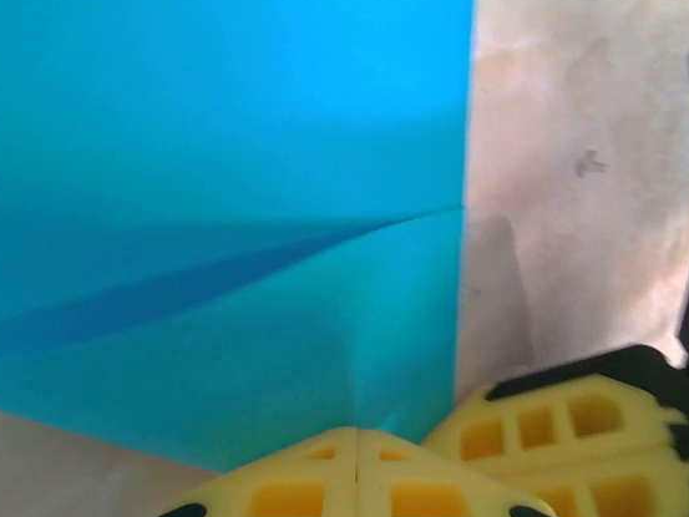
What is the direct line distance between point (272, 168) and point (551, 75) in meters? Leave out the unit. 0.073
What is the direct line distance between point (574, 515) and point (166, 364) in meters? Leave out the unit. 0.066
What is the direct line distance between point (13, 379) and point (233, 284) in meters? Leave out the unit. 0.032
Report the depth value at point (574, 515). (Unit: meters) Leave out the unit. 0.071
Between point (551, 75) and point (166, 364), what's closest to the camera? point (166, 364)
